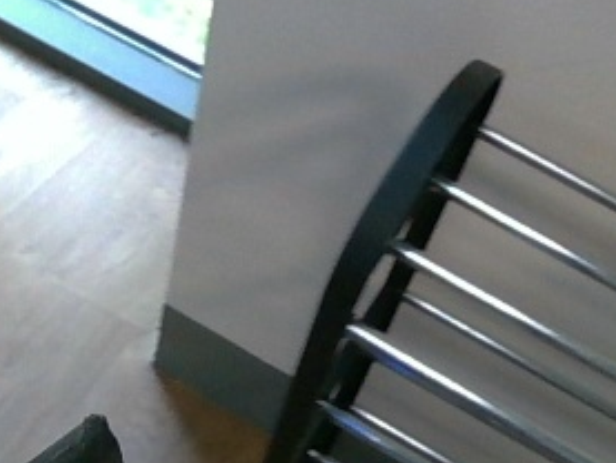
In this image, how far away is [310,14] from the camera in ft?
1.770

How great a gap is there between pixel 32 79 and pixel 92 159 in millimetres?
157

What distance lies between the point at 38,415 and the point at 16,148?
360mm

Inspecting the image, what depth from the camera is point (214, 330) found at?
79.9 centimetres

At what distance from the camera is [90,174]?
1062 mm

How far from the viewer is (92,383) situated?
872 millimetres

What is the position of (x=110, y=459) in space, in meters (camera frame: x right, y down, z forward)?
(-0.021, 0.025, 0.098)

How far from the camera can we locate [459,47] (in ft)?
1.620

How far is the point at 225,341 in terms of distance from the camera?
0.799 meters

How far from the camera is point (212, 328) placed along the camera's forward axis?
797 mm

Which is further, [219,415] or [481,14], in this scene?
[219,415]

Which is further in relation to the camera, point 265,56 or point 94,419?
point 265,56

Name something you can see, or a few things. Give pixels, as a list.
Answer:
- shoe rack (372, 294)

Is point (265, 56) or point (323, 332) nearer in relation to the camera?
point (323, 332)

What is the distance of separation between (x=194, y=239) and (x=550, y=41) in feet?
1.186

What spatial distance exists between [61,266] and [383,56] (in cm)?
54.8

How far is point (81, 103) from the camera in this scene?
3.749 ft

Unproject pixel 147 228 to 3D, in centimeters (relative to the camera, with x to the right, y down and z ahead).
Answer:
(-17.7, -0.3, 102.1)
